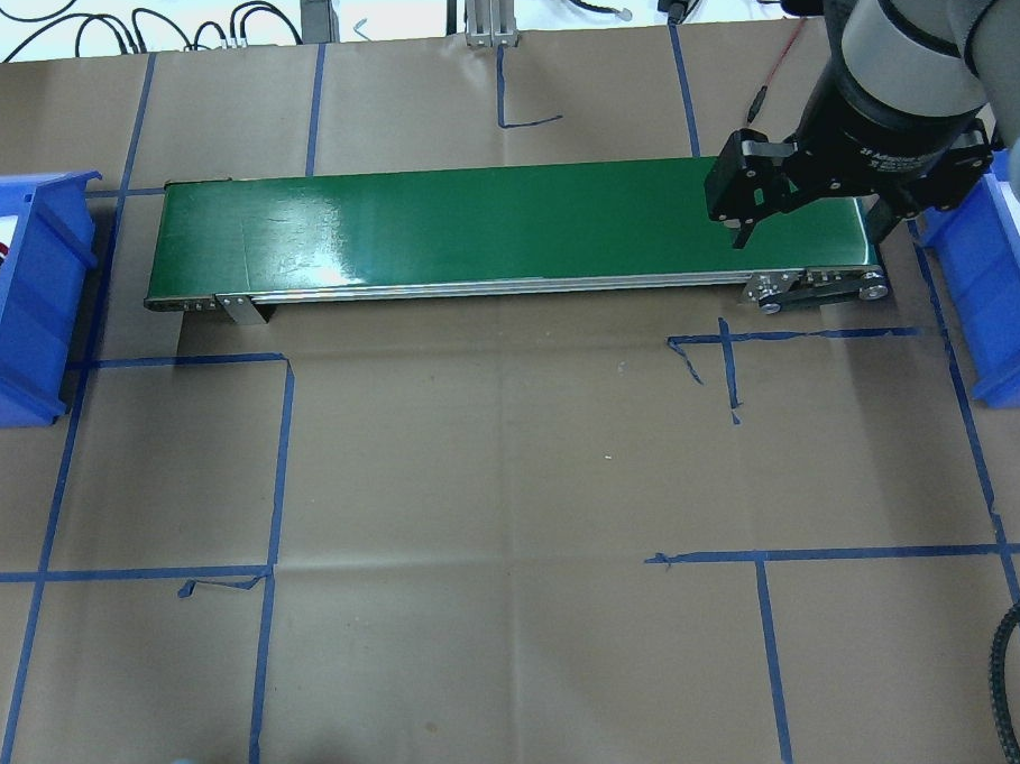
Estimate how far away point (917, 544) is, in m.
0.773
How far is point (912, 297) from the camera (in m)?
0.880
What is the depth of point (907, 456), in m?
0.808
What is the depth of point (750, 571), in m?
0.771
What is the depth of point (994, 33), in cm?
26.3
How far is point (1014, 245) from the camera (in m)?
0.761
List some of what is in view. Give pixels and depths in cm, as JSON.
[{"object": "black power adapter", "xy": [320, 25], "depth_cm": 120.4}]
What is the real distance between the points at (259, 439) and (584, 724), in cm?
44.2
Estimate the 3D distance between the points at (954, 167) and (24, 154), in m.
1.077
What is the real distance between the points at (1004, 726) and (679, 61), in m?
0.828
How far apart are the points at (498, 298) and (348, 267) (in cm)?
17.5
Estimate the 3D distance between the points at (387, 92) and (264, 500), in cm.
56.2
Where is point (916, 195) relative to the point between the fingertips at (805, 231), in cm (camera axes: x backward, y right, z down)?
5.1, 4.8, -1.4
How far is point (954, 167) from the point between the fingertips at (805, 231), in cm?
10.4
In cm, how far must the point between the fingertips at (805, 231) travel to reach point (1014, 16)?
28.8
